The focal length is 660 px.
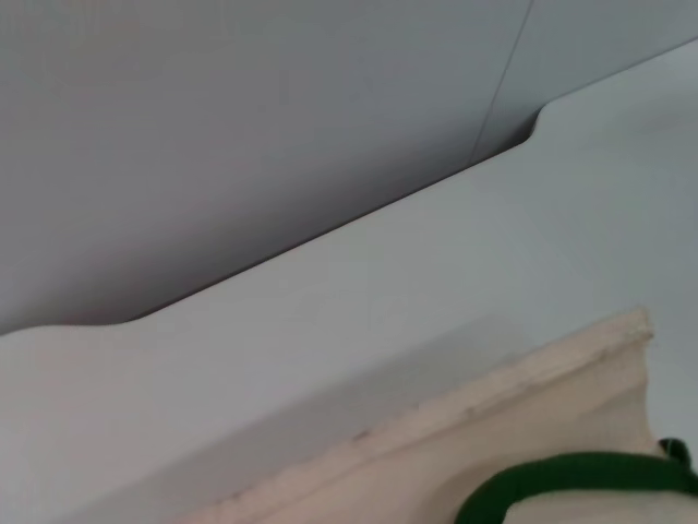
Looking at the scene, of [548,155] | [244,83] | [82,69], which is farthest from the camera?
[548,155]

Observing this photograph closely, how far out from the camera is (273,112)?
32.7 centimetres

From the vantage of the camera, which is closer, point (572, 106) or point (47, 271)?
point (47, 271)

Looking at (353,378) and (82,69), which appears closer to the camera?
(82,69)

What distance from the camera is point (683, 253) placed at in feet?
1.362

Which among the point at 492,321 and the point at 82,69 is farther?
the point at 492,321

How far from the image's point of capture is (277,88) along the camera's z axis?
317 millimetres

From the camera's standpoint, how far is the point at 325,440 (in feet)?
1.009

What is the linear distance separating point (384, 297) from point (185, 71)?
0.159 m

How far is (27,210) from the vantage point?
27.8 cm

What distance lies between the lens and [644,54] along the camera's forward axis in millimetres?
548

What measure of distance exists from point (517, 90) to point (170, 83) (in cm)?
27.1

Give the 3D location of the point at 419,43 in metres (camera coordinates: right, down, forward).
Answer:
(0.042, -0.119, 0.358)

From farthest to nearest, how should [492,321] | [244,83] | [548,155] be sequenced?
[548,155] > [492,321] > [244,83]

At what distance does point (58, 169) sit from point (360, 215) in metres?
0.221

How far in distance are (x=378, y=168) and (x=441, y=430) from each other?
0.225 meters

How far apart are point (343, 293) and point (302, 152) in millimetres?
80

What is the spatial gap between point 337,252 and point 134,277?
4.40 inches

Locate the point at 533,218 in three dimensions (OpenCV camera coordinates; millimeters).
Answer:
(121, -29, 419)

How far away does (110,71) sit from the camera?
0.833 feet

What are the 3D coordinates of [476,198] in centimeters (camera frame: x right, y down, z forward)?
(8.6, -4.3, 42.5)

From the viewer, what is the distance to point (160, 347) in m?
0.327

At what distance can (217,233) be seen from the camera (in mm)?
371
